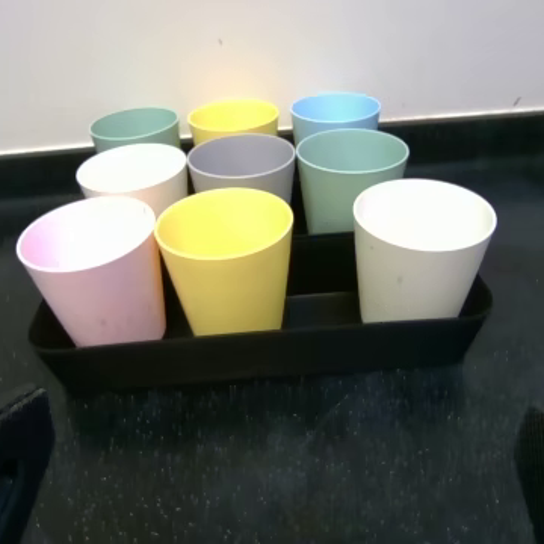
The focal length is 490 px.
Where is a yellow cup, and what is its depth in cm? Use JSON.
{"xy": [224, 228], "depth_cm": 30.3}
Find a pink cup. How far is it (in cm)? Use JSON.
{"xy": [85, 247], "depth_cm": 29.8}
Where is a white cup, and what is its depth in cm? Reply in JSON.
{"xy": [425, 221], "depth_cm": 28.8}
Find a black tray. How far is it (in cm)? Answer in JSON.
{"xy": [324, 345], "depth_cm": 27.1}
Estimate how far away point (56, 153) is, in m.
0.48
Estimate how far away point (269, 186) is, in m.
0.32
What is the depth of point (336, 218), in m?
0.33
